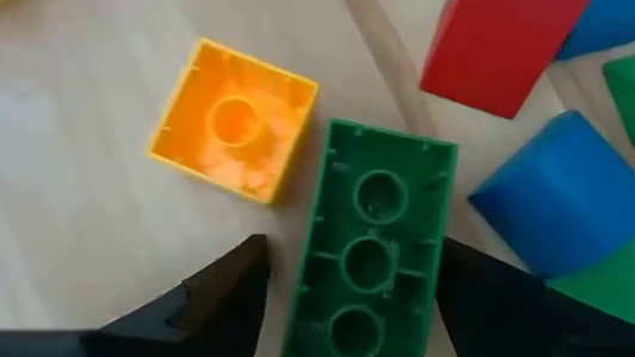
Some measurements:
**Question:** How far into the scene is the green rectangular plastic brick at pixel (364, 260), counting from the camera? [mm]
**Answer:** It's about 87 mm away.

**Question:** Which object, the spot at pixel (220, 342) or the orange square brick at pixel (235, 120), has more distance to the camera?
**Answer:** Farther: the orange square brick at pixel (235, 120)

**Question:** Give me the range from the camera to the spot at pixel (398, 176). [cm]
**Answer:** Its depth is about 9 cm.

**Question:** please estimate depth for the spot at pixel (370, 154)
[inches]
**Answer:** Looks like 4 in.

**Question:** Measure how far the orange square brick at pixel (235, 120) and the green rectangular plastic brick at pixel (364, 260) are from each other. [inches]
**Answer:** Roughly 2 in.

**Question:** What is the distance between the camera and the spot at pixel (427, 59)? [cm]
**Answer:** Estimated at 11 cm.

